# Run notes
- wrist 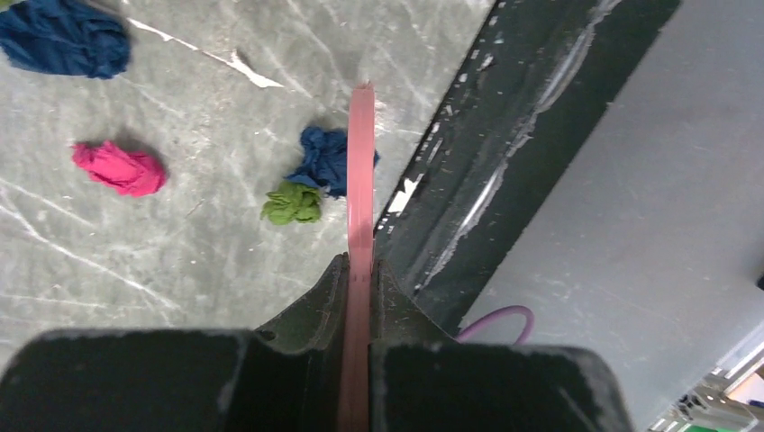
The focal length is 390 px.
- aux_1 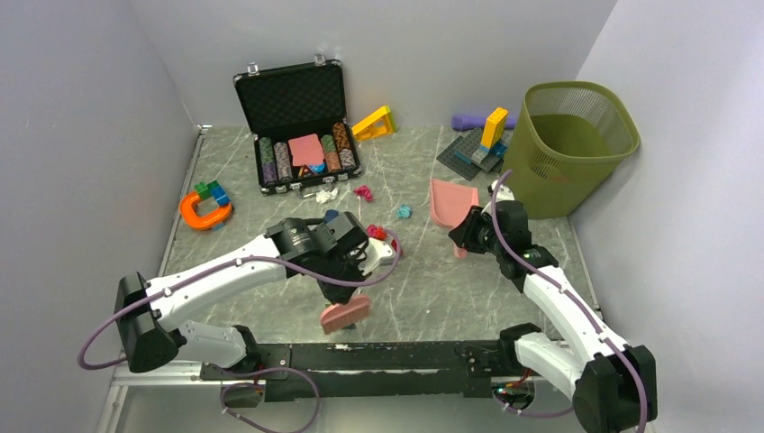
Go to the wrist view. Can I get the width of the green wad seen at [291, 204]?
0.037 meters
